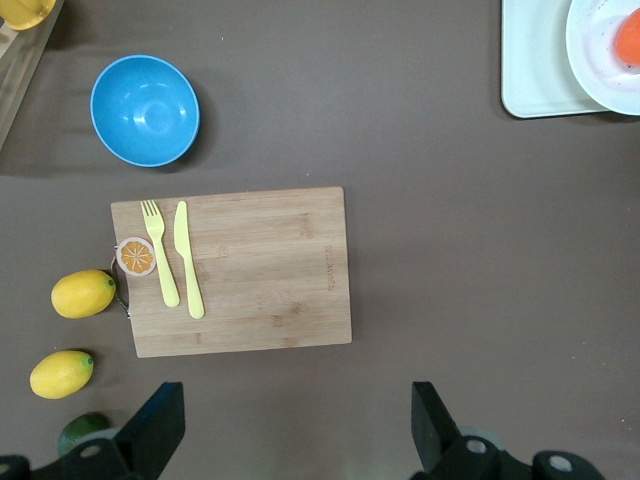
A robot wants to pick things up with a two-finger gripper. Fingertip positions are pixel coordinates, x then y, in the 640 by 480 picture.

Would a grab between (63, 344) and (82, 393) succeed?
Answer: Yes

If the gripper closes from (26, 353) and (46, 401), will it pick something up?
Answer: No

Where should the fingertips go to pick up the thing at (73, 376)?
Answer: [[45, 350], [87, 391]]

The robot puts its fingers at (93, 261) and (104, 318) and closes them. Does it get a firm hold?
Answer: Yes

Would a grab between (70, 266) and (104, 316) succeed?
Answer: Yes

